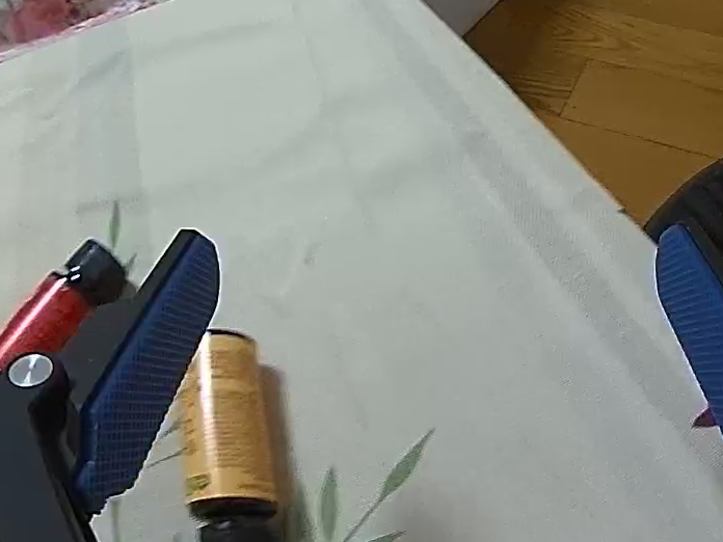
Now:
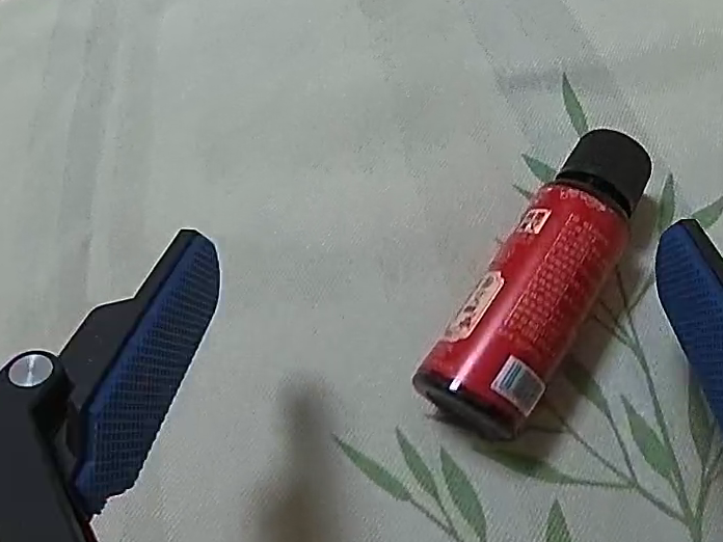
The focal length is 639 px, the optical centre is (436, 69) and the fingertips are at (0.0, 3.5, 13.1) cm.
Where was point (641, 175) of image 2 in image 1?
[108, 274]
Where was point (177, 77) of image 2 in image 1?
out of view
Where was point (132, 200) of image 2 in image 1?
out of view
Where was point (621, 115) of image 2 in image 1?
[140, 230]
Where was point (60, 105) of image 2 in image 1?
out of view
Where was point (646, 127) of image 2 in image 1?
[152, 239]
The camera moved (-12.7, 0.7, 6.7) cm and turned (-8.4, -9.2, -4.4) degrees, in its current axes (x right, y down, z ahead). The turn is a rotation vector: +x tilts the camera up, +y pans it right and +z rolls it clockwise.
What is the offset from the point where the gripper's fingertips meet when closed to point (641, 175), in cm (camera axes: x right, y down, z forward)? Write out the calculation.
Match in image 1: (108, 274)
Lens distortion: too large to triangulate
Estimated depth: about 13.7 cm
Right of the camera: about 4.6 cm
Down from the camera: about 2.4 cm
From the fingertips = (right, down, depth) - fingertips = (4.6, 2.4, 13.7) - (0.0, 3.5, 13.1) = (4.6, -1.1, 0.6) cm
Between the fingers? maybe
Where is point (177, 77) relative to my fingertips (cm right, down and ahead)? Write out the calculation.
Match in image 1: out of view, so can't triangulate
Estimated depth: about 19.9 cm
Right of the camera: about -8.6 cm
Down from the camera: about 0.3 cm
From the fingertips = (right, down, depth) - fingertips = (-8.6, 0.3, 19.9) - (0.0, 3.5, 13.1) = (-8.6, -3.2, 6.8) cm
Between the fingers? no
